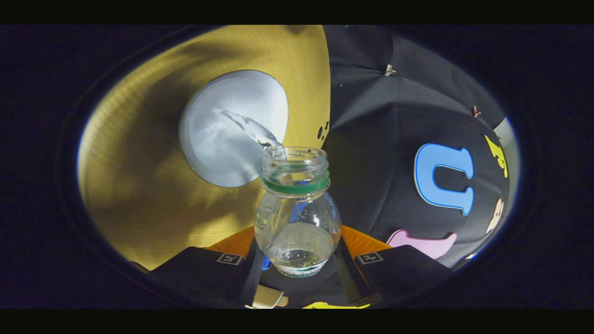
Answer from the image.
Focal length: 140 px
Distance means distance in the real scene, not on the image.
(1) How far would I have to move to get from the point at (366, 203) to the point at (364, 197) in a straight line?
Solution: 2.1 cm.
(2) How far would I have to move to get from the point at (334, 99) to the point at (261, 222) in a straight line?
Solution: 65.1 cm.
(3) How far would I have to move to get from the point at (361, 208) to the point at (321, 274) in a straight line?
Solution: 27.3 cm.
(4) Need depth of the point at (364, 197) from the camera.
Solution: 40.4 cm.
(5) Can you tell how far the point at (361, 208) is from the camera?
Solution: 39.4 cm.
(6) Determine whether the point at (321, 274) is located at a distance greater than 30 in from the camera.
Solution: No.
